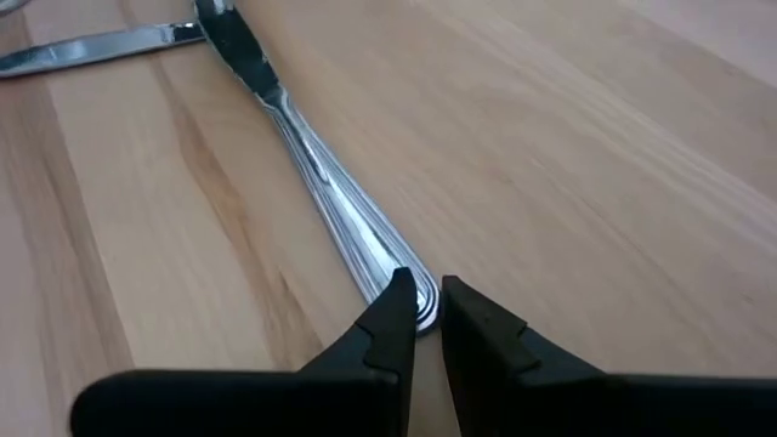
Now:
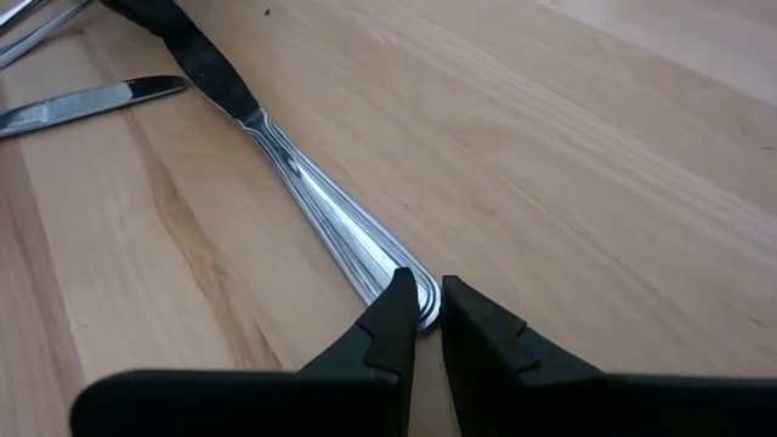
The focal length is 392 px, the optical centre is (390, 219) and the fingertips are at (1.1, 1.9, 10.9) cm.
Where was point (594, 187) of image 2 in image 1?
[609, 165]
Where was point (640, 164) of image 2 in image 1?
[656, 146]
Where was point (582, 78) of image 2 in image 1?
[608, 57]
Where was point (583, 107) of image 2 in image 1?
[606, 86]
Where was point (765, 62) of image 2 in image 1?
out of view
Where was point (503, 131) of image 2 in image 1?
[521, 103]
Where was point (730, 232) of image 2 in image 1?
[734, 216]
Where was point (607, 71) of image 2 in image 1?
[633, 51]
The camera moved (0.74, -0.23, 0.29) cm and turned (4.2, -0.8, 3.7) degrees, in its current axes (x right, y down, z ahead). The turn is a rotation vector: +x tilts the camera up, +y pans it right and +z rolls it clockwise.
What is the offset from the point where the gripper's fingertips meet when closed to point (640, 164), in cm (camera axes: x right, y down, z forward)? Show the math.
Same point in image 1: (656, 146)
Lens distortion: small, but the parallax is too slight for a reliable depth
Estimated depth ~ 11.5 cm
Right of the camera = (x - centre x) * depth / focal length = (640 - 390) * 11.5 / 392 = 7.3 cm
Down from the camera = (y - centre y) * depth / focal length = (164 - 219) * 11.5 / 392 = -1.6 cm
From the fingertips = (right, down, depth) - fingertips = (7.3, -1.6, 11.5) - (1.1, 1.9, 10.9) = (6.2, -3.5, 0.6) cm
Would the fingertips close on that exact spot? no
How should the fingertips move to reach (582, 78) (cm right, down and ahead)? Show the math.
Same point in image 1: (608, 57)
Lens distortion: small
Corrected for the turn = (608, 57) rotated by (-4.2, 0.8, -3.7) degrees = (599, 75)
Disparity in x = 599 - 582 = 17 px
Pixels from centre = 599 - 390 = 209 px
Depth = (focal length * move right - pixels from centre * move ahead) / disparity = (392 * 0.74 - 209 * 0.29) / 17 = (290.08 - 60.61) / 17 = 229.47 / 17 = 13.5 cm
Right of the camera = (x - centre x) * depth / focal length = (582 - 390) * 13.5 / 392 = 6.6 cm
Down from the camera = (y - centre y) * depth / focal length = (78 - 219) * 13.5 / 392 = -4.9 cm
From the fingertips = (right, down, depth) - fingertips = (6.6, -4.9, 13.5) - (1.1, 1.9, 10.9) = (5.5, -6.8, 2.6) cm
Would the fingertips close on that exact spot? no
